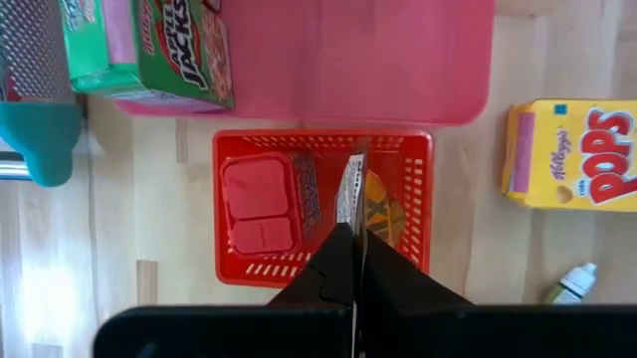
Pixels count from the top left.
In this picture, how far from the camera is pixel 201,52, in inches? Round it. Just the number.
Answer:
9
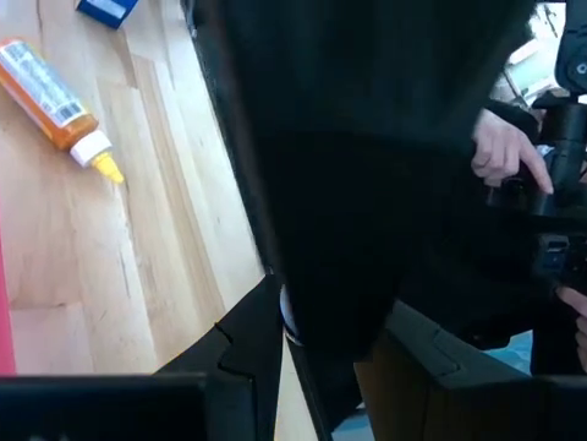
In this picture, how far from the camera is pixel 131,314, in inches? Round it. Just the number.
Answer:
11
